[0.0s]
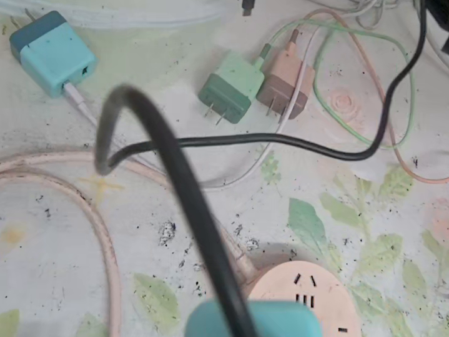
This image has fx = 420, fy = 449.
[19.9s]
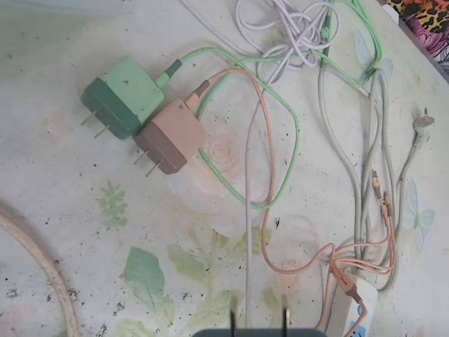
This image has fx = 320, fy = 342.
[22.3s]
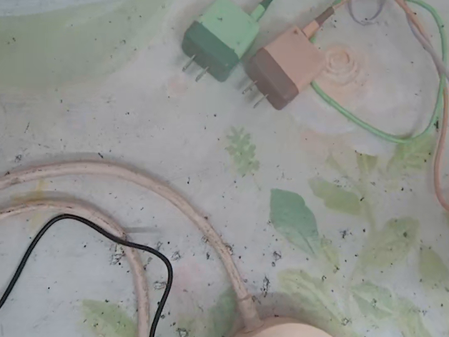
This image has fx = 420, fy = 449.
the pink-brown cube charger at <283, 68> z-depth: 30.4 centimeters
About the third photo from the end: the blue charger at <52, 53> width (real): 4.3 centimeters
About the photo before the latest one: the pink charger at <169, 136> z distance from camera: 25.6 centimeters
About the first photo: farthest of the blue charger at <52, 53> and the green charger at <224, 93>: the green charger
